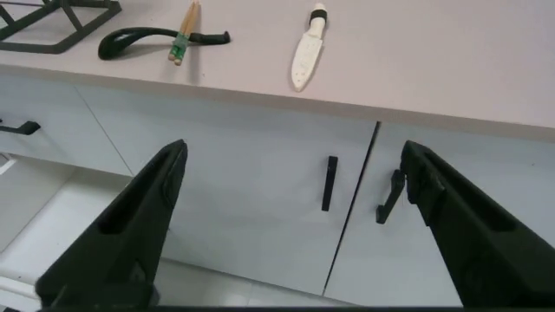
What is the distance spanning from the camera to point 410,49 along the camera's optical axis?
1.151ft

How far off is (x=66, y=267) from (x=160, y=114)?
329 mm

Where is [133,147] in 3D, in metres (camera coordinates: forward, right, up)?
(0.449, -0.227, 0.015)

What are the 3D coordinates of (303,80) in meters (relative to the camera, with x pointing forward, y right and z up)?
(0.301, 0.027, 0.081)

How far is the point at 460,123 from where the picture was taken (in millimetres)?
276

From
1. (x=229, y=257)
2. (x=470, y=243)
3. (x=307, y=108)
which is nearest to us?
(x=470, y=243)

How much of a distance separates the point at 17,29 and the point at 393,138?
1.748 ft

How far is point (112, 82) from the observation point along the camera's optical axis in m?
0.328

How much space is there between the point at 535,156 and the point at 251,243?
503 millimetres

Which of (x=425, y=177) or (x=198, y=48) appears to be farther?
(x=198, y=48)

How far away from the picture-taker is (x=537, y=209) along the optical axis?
1.115 feet

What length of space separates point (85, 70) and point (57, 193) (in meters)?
0.550

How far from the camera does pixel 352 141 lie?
319 mm

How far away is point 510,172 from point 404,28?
220 mm

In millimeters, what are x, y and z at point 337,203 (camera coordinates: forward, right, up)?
(417, 86, -67)

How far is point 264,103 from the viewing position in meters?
0.296

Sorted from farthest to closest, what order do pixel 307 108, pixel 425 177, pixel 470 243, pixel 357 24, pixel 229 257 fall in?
pixel 229 257, pixel 357 24, pixel 307 108, pixel 425 177, pixel 470 243

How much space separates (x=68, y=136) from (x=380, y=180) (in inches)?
19.66

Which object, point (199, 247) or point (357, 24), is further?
point (199, 247)

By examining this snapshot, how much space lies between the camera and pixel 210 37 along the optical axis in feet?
1.170

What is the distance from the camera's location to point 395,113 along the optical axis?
0.910 ft

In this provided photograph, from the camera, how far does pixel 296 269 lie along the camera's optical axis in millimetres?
691
